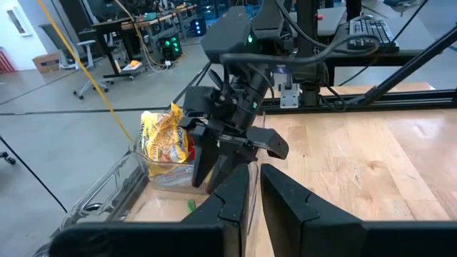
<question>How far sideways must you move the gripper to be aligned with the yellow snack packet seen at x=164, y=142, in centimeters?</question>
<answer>left 13.6 centimeters</answer>
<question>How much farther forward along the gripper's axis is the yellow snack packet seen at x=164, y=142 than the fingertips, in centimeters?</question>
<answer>30.9 centimeters</answer>
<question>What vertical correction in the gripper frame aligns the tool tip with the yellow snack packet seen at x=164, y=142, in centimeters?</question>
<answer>down 11.6 centimeters</answer>
